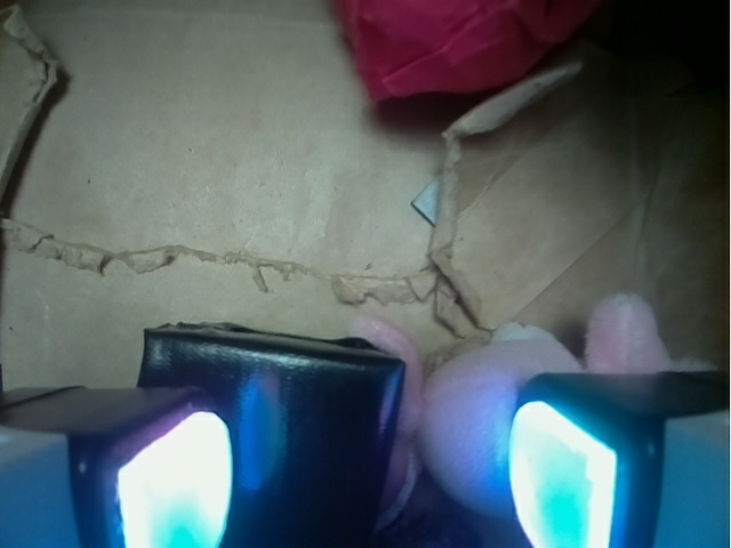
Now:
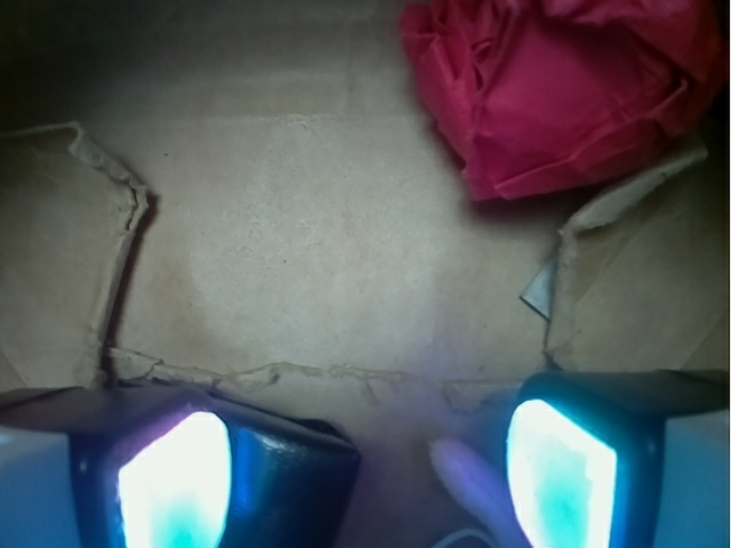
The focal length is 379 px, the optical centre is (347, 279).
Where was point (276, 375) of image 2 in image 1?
[171, 257]
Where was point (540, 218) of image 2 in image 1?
[437, 133]
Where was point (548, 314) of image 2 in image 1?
[434, 220]
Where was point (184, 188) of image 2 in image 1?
[97, 73]
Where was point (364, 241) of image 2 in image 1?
[270, 137]
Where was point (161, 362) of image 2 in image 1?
[51, 236]
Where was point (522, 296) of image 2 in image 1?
[413, 202]
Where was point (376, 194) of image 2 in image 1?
[286, 95]
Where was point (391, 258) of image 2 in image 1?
[293, 156]
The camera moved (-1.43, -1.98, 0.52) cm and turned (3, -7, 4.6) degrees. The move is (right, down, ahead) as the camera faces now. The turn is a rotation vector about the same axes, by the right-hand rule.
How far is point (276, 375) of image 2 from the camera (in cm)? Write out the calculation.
Same point in image 1: (171, 257)
Lens distortion: small
Corrected for the turn = (171, 257) rotated by (-3, 7, -4.6) degrees = (224, 289)
Parallax in y = 289 − 375 = -86 px
Pixels from centre = 289 − 279 = 10 px
Depth = (focal length × move down − pixels from centre × move ahead) ÷ parallax = (379 × (-1.98) − 10 × 0.52) ÷ (-86) = (-750.42 − 5.2) ÷ (-86) = -755.62 ÷ (-86) = 8.8 cm
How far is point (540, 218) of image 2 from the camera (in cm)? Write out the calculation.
Same point in image 1: (437, 133)
Lens distortion: small
Corrected for the turn = (437, 133) rotated by (-3, 7, -4.6) degrees = (474, 142)
Parallax in y = 142 − 218 = -76 px
Pixels from centre = 142 − 279 = -137 px
Depth = (focal length × move down − pixels from centre × move ahead) ÷ parallax = (379 × (-1.98) − (-137) × 0.52) ÷ (-76) = (-750.42 − (-71.24)) ÷ (-76) = -679.18 ÷ (-76) = 8.9 cm
